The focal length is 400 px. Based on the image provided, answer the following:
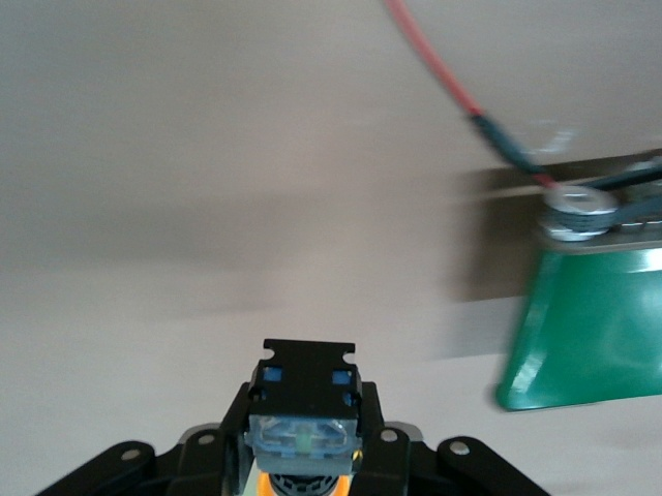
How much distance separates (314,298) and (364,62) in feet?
0.549

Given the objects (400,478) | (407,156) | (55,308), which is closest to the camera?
(400,478)

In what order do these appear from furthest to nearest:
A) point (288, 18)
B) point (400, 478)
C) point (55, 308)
point (55, 308), point (288, 18), point (400, 478)

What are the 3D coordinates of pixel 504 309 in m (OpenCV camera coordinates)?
(0.141, 0.047, 0.332)

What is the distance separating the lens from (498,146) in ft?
0.796

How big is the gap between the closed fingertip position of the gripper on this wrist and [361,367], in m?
0.203

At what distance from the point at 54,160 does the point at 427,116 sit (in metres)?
0.212

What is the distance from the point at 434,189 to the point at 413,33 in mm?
93

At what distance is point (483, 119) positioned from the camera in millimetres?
232

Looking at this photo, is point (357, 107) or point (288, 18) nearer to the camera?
point (288, 18)

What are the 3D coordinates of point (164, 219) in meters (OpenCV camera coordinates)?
(-0.107, -0.021, 0.252)

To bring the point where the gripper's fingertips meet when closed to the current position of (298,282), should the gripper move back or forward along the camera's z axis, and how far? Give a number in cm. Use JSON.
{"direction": "forward", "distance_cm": 12.9}

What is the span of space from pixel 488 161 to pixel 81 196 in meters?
0.249

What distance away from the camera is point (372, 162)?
24.3cm

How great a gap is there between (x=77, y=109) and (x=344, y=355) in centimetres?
18.9

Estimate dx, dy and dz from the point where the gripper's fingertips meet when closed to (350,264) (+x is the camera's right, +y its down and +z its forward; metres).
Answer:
(0.022, -0.054, 0.123)

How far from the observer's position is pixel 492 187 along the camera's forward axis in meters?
0.261

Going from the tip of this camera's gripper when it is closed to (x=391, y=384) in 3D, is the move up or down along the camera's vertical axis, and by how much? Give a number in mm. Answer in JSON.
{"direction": "down", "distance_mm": 64}

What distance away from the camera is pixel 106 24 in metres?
0.187

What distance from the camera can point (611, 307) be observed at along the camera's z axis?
9.57 inches

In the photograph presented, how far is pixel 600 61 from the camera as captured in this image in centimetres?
21.9

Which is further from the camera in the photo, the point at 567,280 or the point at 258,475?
the point at 567,280

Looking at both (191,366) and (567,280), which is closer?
(567,280)

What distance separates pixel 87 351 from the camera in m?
0.315

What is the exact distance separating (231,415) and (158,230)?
162 millimetres

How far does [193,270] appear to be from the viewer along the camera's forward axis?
0.277 metres

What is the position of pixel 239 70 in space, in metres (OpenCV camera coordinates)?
(-0.048, -0.093, 0.204)
